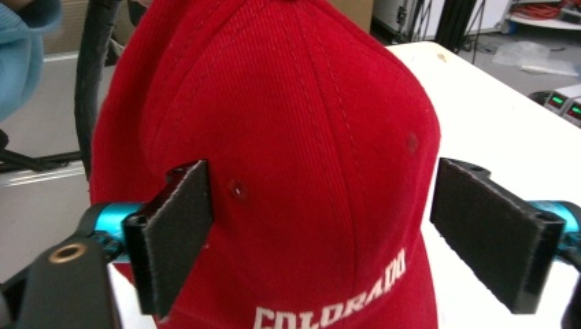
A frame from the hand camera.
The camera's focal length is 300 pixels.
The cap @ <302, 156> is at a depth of 3 inches.
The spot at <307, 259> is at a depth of 4 inches.
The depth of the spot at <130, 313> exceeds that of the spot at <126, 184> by 5 inches.
